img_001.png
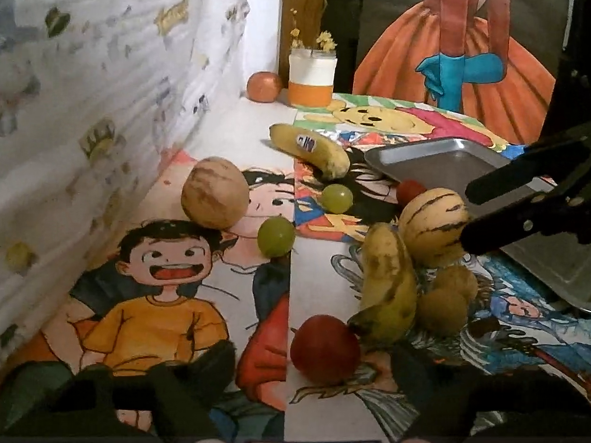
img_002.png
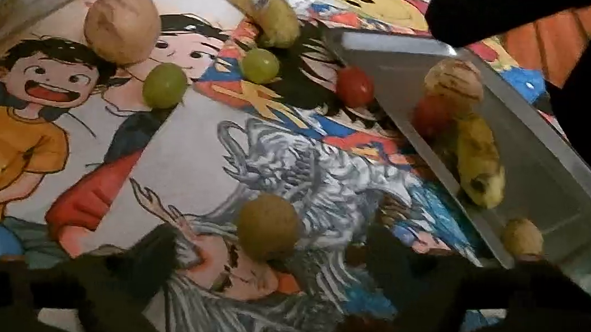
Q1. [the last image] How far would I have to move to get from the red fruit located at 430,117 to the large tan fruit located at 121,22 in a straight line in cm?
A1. 21.9 centimetres

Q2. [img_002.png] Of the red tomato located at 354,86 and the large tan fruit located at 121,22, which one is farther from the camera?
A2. The red tomato

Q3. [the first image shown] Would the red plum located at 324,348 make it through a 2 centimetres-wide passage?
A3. No

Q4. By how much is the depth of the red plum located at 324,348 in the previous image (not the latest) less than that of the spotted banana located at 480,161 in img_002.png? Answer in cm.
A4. 9.3 centimetres

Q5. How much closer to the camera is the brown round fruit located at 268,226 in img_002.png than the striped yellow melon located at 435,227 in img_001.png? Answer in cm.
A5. 4.7 centimetres

